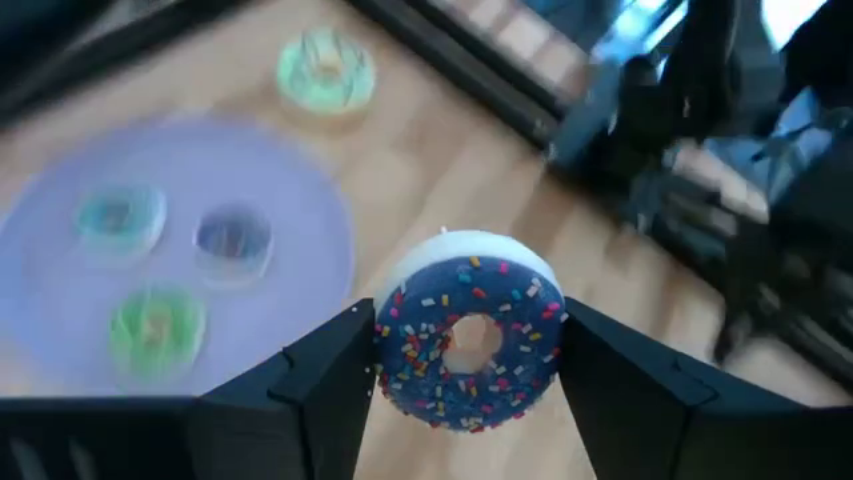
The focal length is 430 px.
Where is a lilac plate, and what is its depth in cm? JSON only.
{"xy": [211, 160], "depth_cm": 28.6}
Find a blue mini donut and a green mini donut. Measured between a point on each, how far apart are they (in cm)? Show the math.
Blue mini donut: pixel (472, 284), depth ≈ 9.0 cm
Green mini donut: pixel (157, 319), depth ≈ 23.3 cm
Gap in the image plane ≈ 16.0 cm
Depth gap = 23.3 - 9.0 = 14.3 cm
Straight-line distance = √(gap in the image plane² + depth gap²) = √(16.0² + 14.3²) = 21.5 cm
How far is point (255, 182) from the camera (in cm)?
29.2
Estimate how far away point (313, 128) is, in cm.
33.2
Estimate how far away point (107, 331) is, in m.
0.228
